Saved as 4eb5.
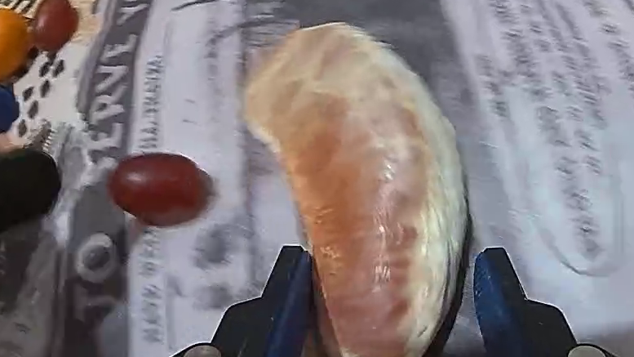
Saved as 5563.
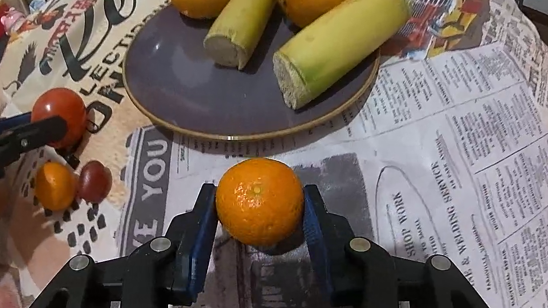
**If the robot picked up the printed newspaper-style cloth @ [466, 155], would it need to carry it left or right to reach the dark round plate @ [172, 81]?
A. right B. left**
B.

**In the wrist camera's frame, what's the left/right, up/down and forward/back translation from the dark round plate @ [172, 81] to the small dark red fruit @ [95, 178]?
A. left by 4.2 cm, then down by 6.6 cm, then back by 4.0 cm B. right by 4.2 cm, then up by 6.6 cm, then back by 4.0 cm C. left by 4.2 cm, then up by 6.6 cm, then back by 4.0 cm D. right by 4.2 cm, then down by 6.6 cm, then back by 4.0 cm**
A.

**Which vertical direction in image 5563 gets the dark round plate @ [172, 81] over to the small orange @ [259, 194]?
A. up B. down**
B.

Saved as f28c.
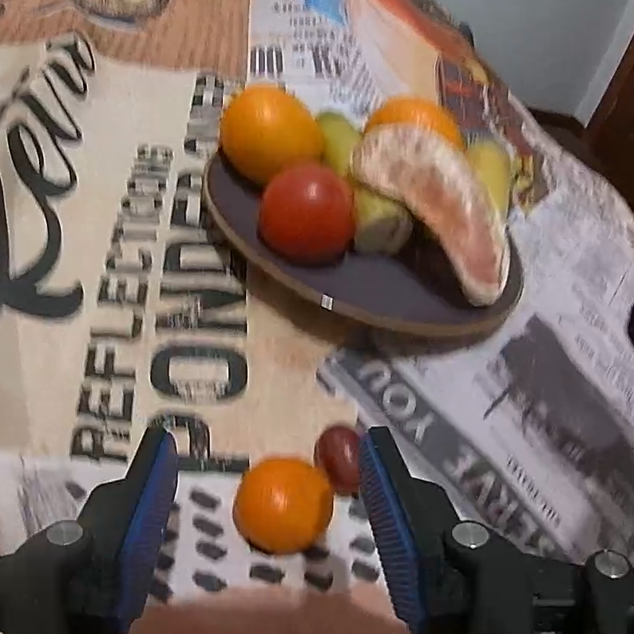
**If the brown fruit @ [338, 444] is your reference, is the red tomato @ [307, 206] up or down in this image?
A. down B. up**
B.

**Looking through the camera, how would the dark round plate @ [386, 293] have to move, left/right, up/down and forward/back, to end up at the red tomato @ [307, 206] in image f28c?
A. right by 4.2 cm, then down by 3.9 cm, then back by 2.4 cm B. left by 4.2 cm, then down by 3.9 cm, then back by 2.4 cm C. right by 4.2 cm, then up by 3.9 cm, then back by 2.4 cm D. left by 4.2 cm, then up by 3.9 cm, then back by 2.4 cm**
D.

